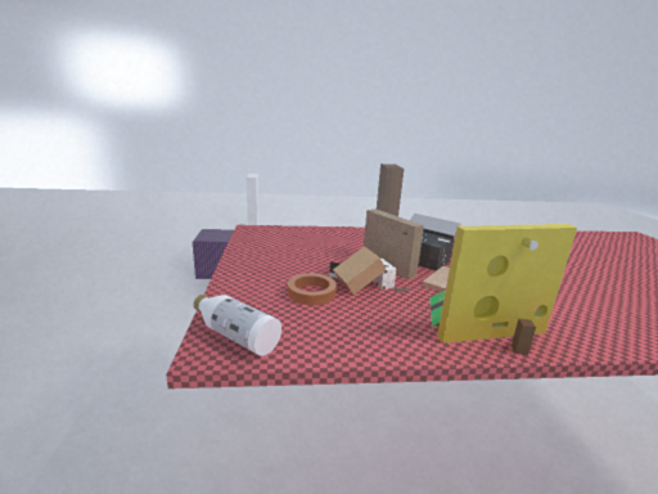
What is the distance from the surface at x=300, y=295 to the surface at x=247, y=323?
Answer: 18.1 cm
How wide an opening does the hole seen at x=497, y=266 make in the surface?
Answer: 4.0 cm
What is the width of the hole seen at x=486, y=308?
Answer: 4.9 cm
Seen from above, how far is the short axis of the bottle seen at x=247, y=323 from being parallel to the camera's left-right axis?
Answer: 56°
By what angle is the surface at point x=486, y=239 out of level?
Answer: 90°
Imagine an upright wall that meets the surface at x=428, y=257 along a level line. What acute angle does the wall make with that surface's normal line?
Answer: 90°
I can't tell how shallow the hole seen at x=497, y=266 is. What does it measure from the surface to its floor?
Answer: 1.0 cm
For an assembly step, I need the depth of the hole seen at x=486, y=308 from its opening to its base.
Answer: 1.8 cm
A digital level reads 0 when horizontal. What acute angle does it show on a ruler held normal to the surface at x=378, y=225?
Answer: 0°
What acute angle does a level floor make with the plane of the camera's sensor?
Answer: 69°
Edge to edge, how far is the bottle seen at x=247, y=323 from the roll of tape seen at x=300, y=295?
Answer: 12.3 cm
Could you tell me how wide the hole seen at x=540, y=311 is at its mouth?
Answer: 2.9 cm
